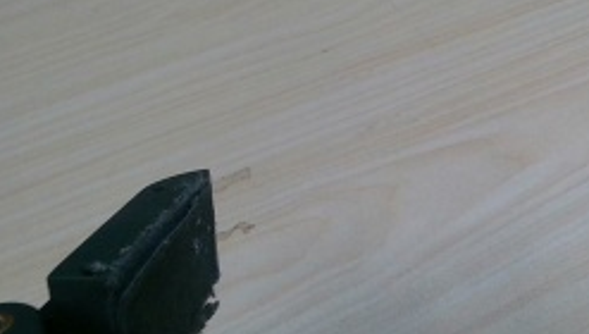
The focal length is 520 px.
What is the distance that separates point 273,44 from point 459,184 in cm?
13.0

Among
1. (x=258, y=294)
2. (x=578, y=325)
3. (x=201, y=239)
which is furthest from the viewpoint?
(x=258, y=294)

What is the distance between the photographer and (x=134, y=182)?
0.237 meters

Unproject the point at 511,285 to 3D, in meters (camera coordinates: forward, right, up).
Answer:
(0.171, 0.075, -0.041)

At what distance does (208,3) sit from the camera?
0.309 meters

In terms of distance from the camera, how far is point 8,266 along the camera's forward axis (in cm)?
22.5

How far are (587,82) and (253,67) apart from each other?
0.160 meters

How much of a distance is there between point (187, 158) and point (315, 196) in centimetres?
6.4

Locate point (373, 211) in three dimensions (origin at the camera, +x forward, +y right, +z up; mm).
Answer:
(202, 31, -17)

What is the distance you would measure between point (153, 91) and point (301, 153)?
0.091m

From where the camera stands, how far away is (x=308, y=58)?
0.264m

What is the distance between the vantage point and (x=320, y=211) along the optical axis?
207mm

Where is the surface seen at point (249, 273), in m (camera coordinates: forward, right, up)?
(0.198, -0.016, -0.040)

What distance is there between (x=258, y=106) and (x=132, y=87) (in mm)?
72

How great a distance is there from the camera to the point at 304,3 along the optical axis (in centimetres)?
29.2

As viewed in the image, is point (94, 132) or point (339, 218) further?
point (94, 132)

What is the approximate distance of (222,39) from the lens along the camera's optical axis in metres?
0.286

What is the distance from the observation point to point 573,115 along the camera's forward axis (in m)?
0.208

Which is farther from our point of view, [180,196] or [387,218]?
[387,218]

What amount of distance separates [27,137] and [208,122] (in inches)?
3.58

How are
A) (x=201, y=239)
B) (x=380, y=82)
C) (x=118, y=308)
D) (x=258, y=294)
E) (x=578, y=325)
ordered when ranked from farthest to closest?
(x=380, y=82) > (x=258, y=294) > (x=578, y=325) > (x=201, y=239) > (x=118, y=308)

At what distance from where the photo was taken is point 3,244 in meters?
0.232

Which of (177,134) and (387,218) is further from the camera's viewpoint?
(177,134)
